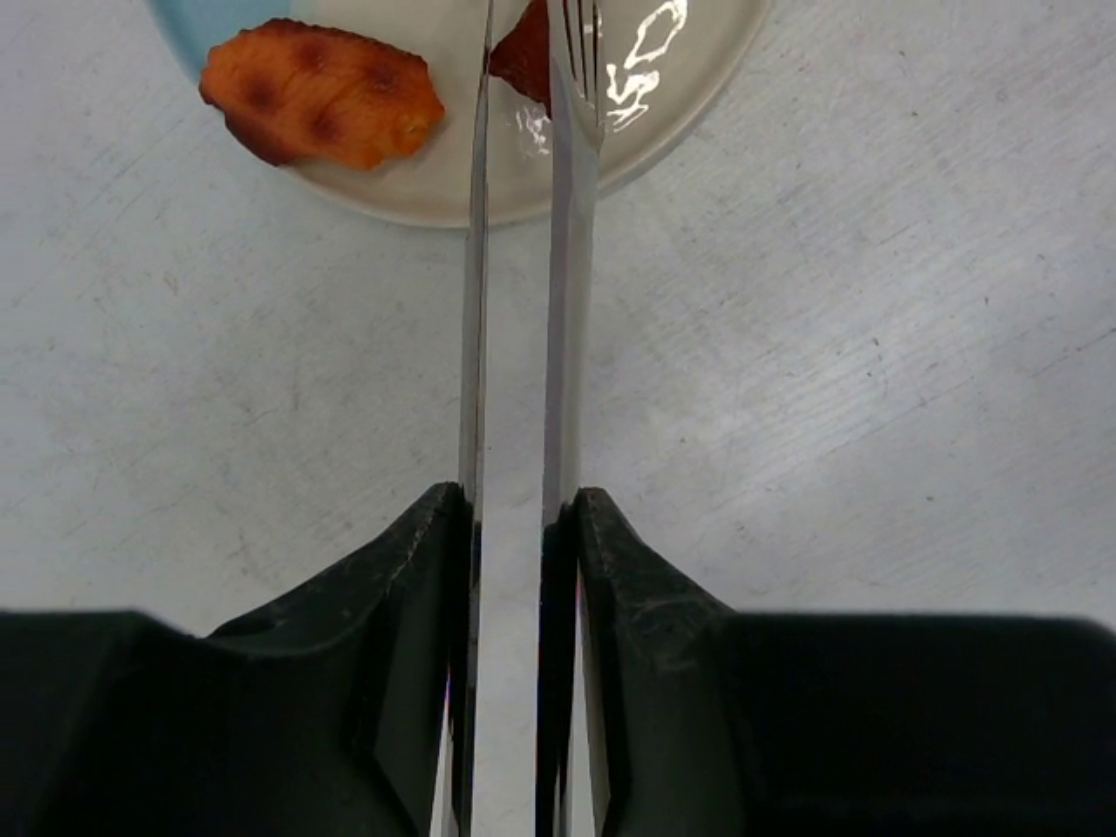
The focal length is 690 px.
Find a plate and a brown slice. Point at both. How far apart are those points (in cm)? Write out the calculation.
Plate: pixel (672, 51), depth ≈ 20.4 cm
Brown slice: pixel (300, 91), depth ≈ 20.2 cm
Offset in the image plane ≈ 11.2 cm
Depth offset = 20.4 - 20.2 = 0.2 cm
Straight-line distance = √(offset in the image plane² + depth offset²) = √(11.2² + 0.2²) = 11.2 cm
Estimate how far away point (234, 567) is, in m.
0.285
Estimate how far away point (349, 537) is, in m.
0.273
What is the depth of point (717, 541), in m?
0.251
